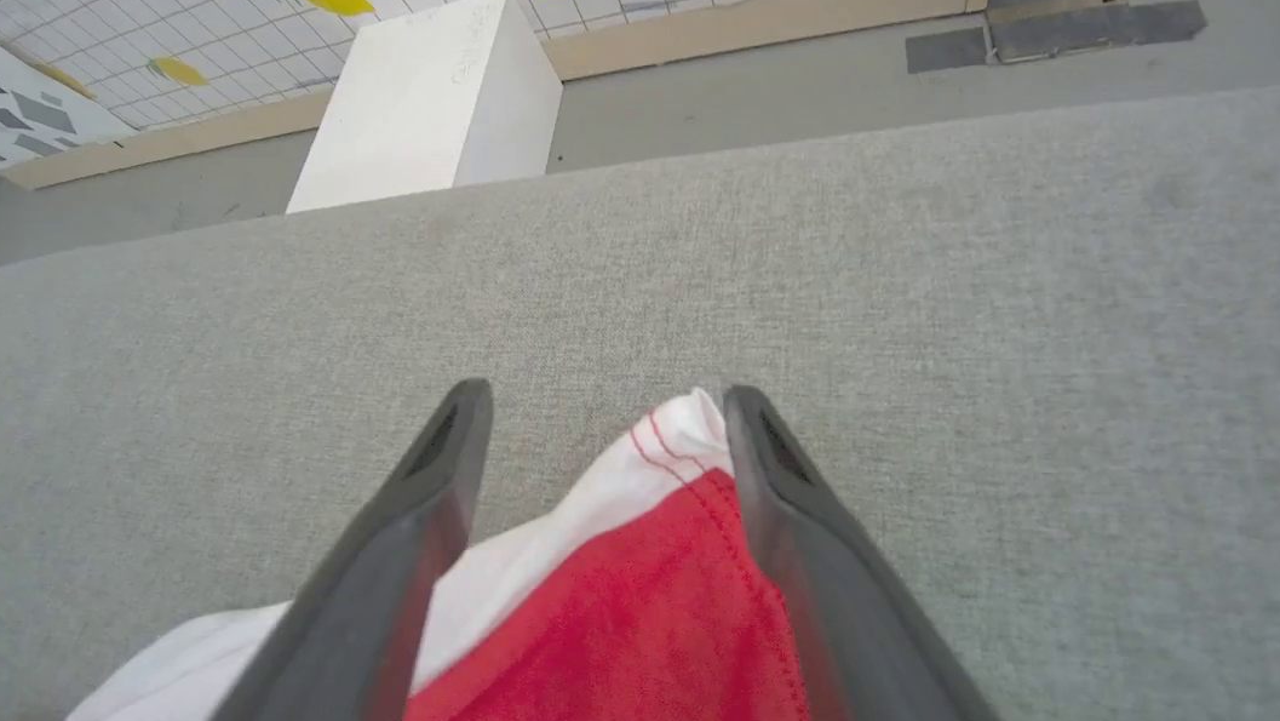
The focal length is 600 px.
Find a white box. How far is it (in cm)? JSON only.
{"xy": [443, 106], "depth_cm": 62.1}
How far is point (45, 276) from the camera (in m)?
0.354
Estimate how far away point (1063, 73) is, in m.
0.517
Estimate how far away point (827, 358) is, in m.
0.158
